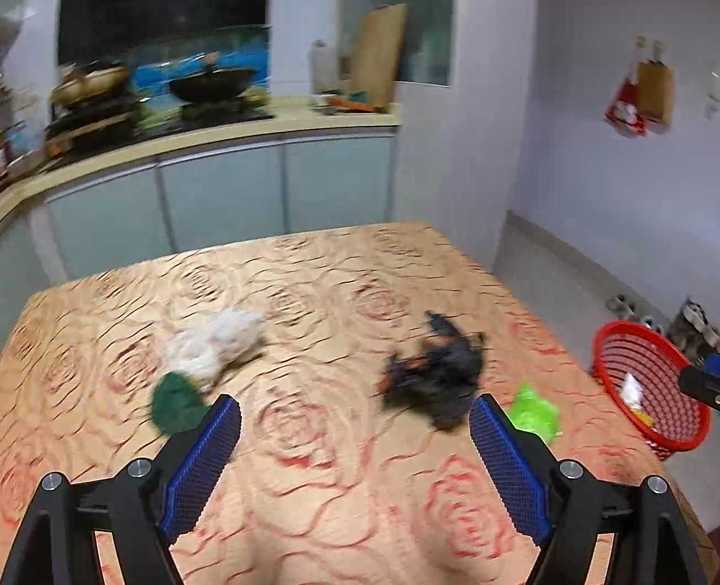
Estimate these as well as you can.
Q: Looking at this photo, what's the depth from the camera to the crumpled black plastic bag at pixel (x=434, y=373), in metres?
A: It's about 0.224 m away.
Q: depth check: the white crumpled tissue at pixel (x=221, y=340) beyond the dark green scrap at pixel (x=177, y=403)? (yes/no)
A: yes
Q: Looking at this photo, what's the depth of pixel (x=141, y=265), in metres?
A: Approximately 0.398 m.
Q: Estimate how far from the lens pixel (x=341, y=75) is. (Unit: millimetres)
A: Its depth is about 1249 mm.
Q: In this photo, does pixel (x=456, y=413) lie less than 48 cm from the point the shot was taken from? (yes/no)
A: yes
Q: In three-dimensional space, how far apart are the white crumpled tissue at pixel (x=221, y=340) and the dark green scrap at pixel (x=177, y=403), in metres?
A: 0.066 m or so.
